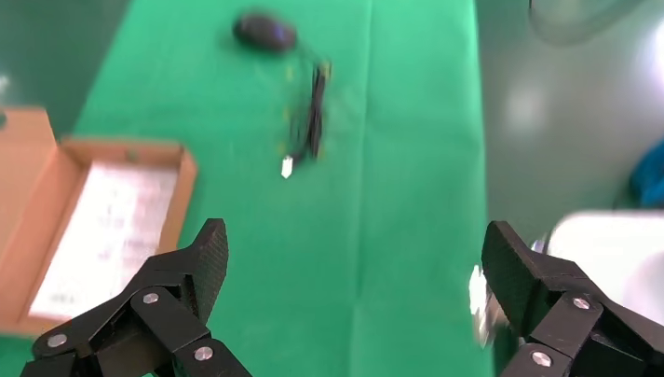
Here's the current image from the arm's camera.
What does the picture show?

A dark computer mouse with a bundled cable lies on a green cloth near an open cardboard box, with two black gripper fingers in the foreground.

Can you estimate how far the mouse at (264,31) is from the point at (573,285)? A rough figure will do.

574 millimetres

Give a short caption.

Wired mouse and open box on green cloth

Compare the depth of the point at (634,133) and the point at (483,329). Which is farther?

The point at (634,133)

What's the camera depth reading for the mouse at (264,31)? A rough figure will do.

600 millimetres

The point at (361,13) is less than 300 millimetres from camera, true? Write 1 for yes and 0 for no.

0

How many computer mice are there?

There is one computer mouse.

